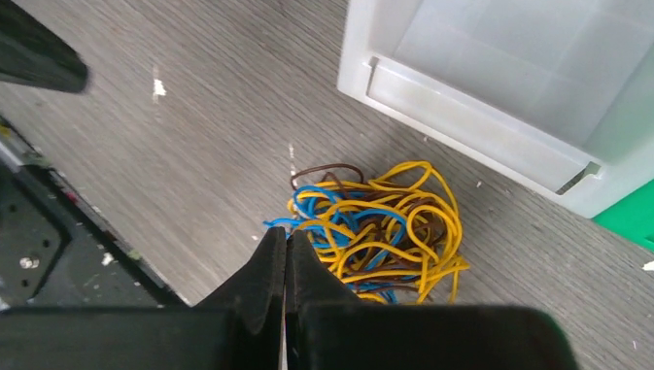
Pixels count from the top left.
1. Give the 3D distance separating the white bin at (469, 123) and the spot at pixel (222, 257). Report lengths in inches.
6 in.
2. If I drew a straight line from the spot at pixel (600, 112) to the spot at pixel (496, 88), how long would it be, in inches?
2 in.
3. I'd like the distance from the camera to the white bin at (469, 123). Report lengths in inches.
7 in.
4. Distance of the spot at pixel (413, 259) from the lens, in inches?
8 in.
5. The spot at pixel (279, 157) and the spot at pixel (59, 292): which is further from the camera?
The spot at pixel (59, 292).
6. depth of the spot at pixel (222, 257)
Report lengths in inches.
10 in.
